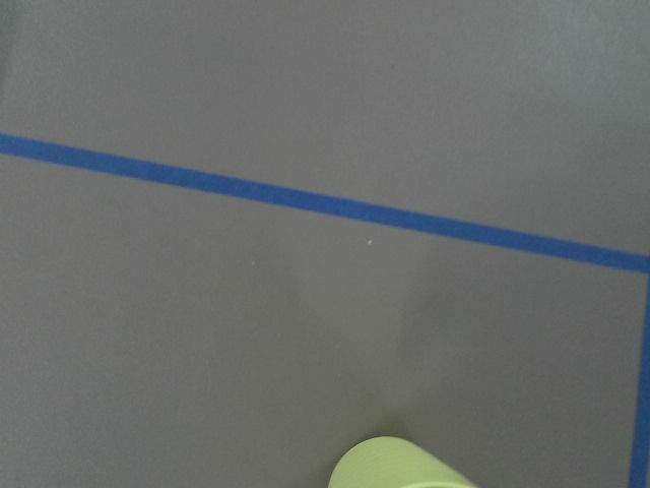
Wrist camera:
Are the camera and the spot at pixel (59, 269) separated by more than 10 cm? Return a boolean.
true
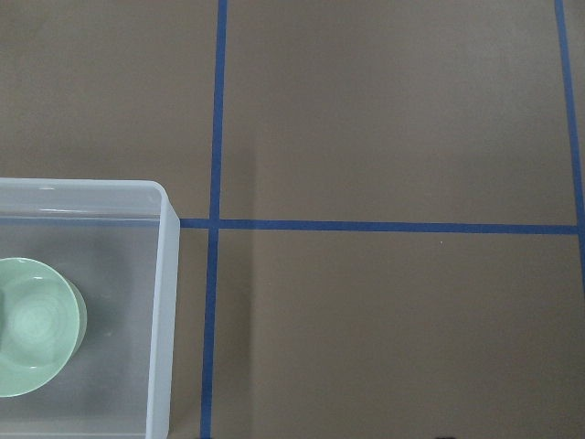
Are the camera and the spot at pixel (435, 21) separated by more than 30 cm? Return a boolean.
true
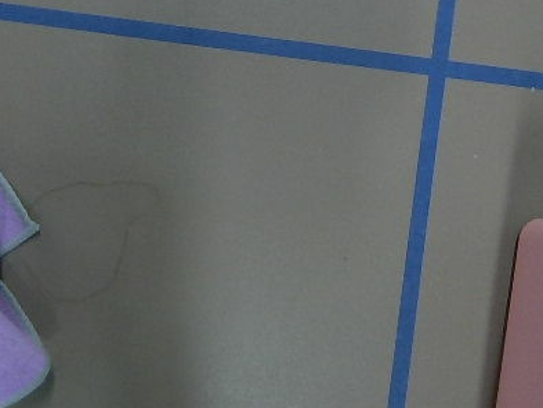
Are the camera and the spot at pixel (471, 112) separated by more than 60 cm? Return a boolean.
false
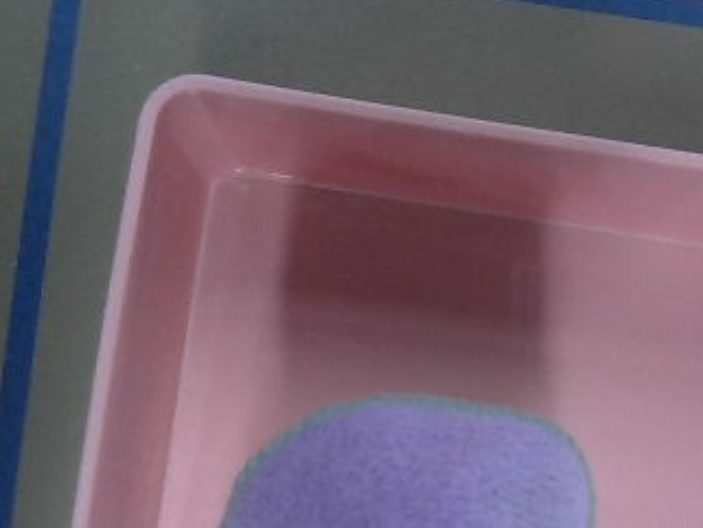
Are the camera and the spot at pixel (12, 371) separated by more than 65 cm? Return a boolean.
false
